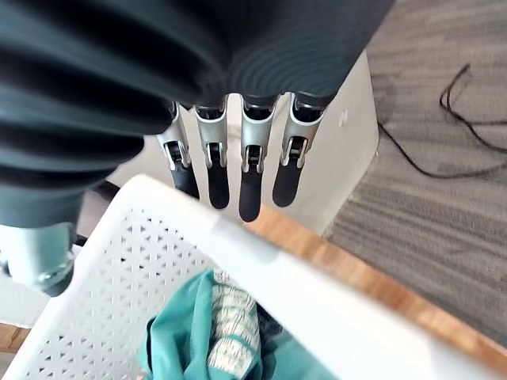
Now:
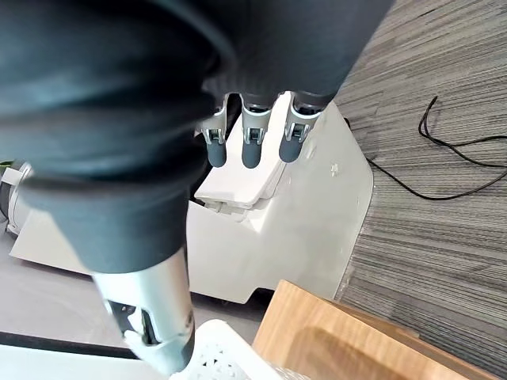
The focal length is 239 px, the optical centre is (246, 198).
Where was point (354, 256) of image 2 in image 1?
[336, 220]
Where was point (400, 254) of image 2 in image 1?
[382, 226]
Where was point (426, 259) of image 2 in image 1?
[406, 234]
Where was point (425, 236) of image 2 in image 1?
[412, 211]
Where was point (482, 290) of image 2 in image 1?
[452, 273]
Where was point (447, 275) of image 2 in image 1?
[423, 253]
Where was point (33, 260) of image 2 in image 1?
out of view
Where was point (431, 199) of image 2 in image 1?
[430, 175]
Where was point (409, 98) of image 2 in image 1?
[439, 64]
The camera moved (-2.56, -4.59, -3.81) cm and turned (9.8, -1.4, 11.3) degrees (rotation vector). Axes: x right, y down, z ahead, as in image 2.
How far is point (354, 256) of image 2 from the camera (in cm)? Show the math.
Same point in image 1: (336, 220)
Lens distortion: small
Corrected for the turn = (336, 220) rotated by (-9.8, 1.4, -11.3) degrees = (352, 243)
Shift in y = 243 − 256 = -13 px
Pixels from centre = 243 − 198 = 45 px
Depth = (focal length × move down − pixels from centre × move ahead) / shift = (239 × (-4.59) − 45 × (-3.81)) / (-13) = (-1097.01 − (-171.45)) / (-13) = -925.56 / (-13) = 71.2 cm
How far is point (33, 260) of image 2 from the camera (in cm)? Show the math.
Same point in image 1: out of view, so can't triangulate
Depth by eye ≈ 31.3 cm
